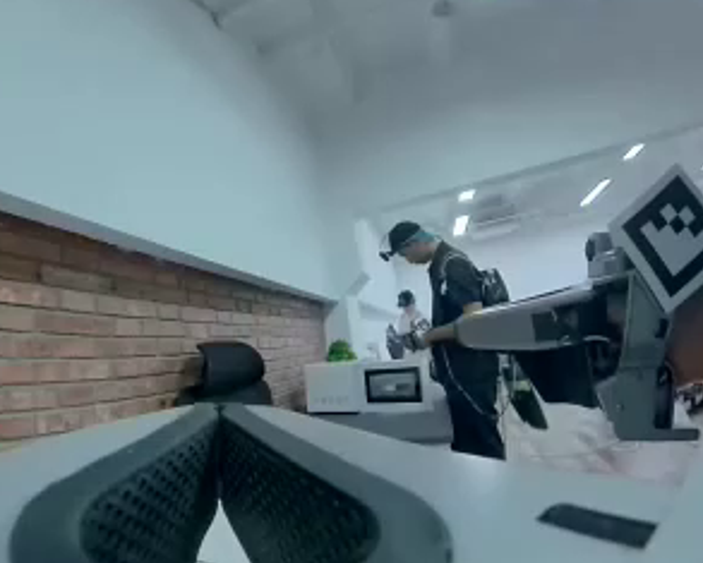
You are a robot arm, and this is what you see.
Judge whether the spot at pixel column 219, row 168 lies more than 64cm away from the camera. yes
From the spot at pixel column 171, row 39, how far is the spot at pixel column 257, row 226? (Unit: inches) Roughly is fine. They're about 36in apart.
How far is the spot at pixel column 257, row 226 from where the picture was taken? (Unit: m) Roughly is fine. Maybe 1.62m.
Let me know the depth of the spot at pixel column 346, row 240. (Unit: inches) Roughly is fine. Maybe 119in.
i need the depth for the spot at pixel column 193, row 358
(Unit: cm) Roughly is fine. It's 119cm away.
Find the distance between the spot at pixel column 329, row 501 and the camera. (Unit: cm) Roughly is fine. It's about 8cm away.
